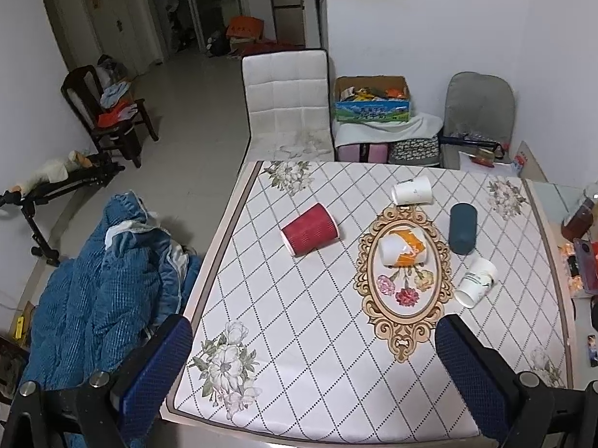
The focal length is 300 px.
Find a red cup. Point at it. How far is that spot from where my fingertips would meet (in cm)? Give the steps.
Where the fingertips would meet: pixel (311, 305), depth ≈ 13.1 cm
Red cup: pixel (313, 228), depth ≈ 62.5 cm
Forward = object depth − fingertip depth = 62.5 − 13.1 = 49.4 cm
Right of the fingertips ≈ 0.4 cm
Down from the fingertips ≈ -3.3 cm
Distance = √(forward² + right² + down²) = √(49.4² + 0.4² + (-3.3)²) = 49.5 cm
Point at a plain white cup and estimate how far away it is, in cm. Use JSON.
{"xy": [478, 281], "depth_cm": 52.8}
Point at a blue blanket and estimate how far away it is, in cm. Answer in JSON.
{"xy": [103, 301], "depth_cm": 84.7}
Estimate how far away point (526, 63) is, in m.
1.020
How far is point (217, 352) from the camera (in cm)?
53.2
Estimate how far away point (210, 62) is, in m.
3.548
